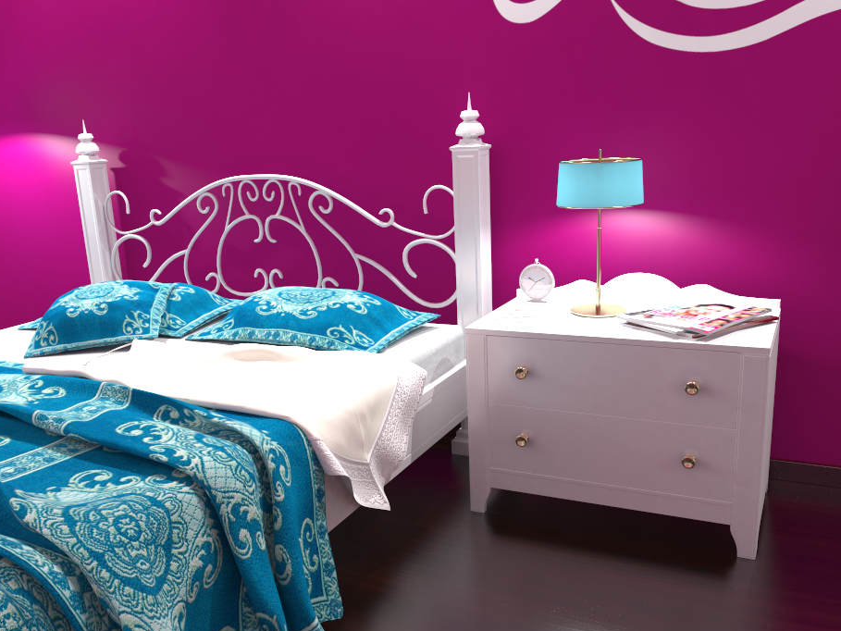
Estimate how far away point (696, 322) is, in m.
2.093
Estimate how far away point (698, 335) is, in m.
2.086
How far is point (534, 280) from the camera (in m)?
2.345
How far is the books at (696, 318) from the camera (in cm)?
208.1
